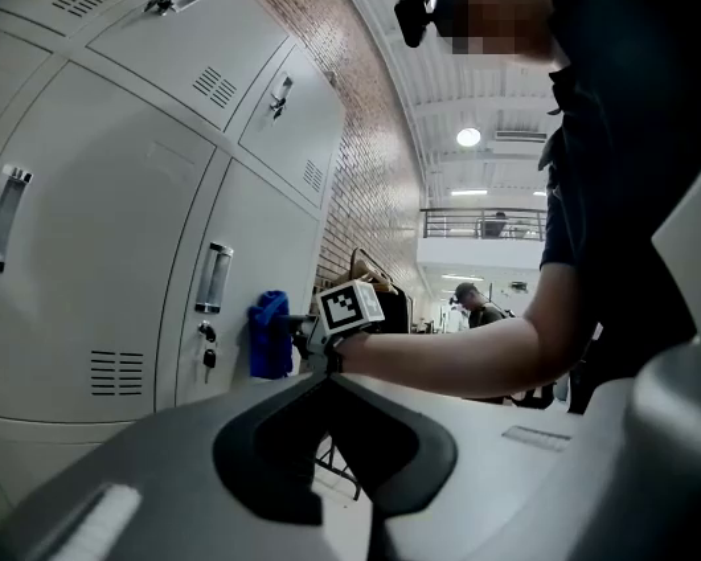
From the lens, the point at [312, 113] is about 0.43 meters away.
The handle at [210, 277] has a depth from the camera of 0.26 meters.
The range from the camera to the cloth at [270, 336] is 0.33 meters.
The distance between the camera and the point at [188, 291] comes out to 0.23 meters.
The range from the camera to the point at [224, 155] is 0.25 meters.
Along the camera's viewing axis, the point at [216, 148] is 0.23 meters out.
